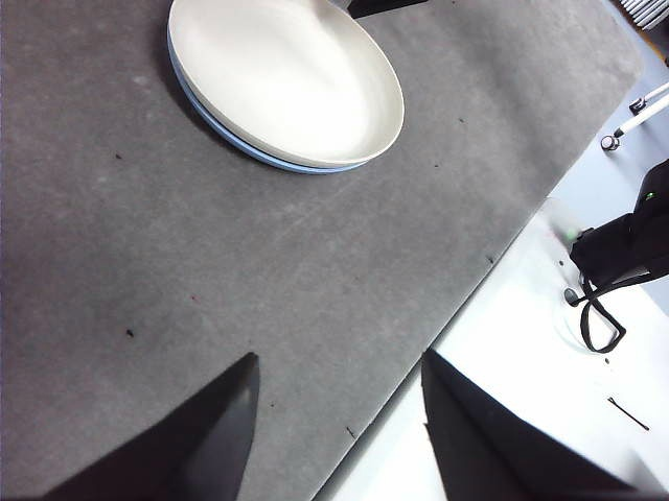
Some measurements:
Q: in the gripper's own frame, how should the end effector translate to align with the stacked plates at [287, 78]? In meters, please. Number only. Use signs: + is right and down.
-0.049, -0.067
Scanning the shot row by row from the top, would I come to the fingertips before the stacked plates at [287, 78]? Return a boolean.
false
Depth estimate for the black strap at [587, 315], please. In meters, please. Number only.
0.486
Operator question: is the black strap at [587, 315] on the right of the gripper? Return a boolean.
true
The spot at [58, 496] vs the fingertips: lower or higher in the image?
lower
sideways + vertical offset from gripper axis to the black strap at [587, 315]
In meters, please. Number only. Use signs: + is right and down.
0.249, 0.161
